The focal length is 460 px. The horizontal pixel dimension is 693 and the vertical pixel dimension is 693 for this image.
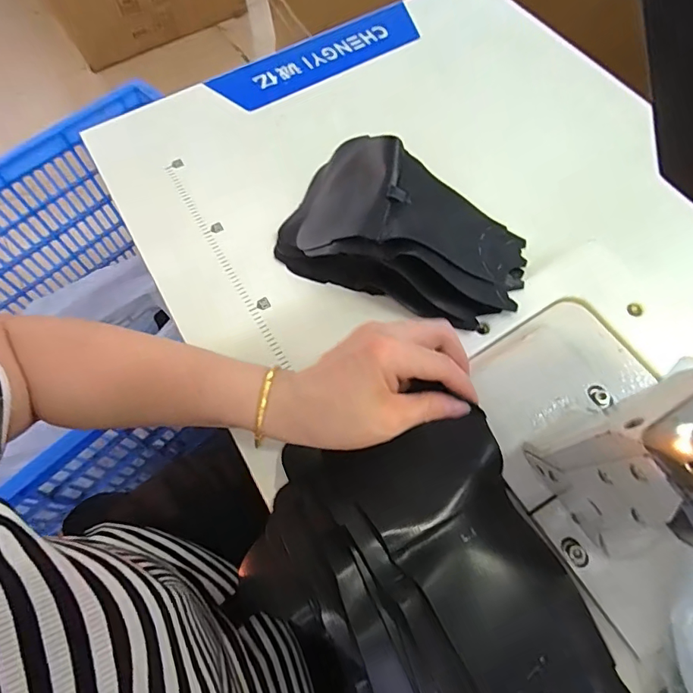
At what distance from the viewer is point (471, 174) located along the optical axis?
53.2 cm

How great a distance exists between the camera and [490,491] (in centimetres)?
29.7

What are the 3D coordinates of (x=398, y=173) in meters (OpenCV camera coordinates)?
(0.044, -0.147, 0.389)

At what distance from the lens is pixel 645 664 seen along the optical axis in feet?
0.914

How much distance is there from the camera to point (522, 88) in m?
0.546

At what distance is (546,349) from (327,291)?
0.187m

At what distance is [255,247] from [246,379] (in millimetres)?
169

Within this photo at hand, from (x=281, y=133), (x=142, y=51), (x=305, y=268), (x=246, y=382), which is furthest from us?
(x=142, y=51)

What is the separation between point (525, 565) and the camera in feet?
0.917

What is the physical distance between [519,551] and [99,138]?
0.554m

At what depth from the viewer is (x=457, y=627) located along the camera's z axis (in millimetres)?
259

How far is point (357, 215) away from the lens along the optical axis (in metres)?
0.389

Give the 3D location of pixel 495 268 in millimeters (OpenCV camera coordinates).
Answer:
(129, -68, 397)

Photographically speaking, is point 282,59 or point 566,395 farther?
point 282,59

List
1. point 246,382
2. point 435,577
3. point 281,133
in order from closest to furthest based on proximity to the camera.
point 435,577 → point 246,382 → point 281,133

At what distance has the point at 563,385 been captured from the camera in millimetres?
339

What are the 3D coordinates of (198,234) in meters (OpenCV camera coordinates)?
(-0.142, -0.107, 0.439)

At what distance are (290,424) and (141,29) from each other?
202.5 centimetres

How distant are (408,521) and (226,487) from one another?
23.3 cm

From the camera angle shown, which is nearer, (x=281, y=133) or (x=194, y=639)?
(x=194, y=639)

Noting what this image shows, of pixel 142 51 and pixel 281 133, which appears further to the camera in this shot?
pixel 142 51

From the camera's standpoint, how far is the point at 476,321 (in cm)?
37.4

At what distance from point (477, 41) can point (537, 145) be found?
15.5 centimetres
